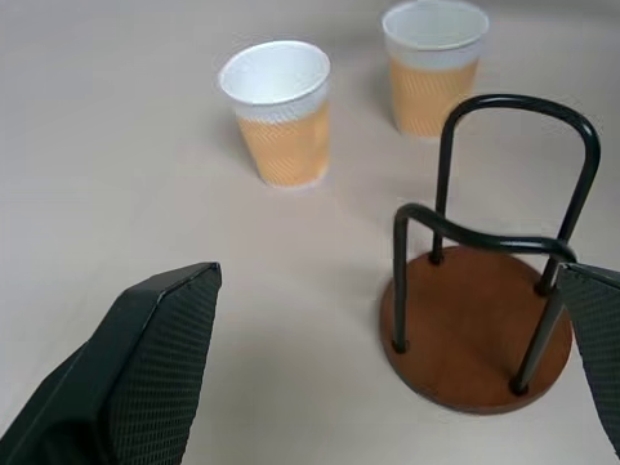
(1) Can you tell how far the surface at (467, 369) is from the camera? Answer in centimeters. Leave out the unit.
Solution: 26
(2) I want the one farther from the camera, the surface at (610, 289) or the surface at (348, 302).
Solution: surface at (348, 302)
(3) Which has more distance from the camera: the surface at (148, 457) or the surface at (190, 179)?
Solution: surface at (190, 179)
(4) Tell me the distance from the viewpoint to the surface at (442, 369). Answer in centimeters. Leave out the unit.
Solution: 26
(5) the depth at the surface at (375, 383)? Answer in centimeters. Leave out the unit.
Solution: 27
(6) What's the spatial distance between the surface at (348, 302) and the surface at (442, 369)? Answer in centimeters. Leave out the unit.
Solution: 7
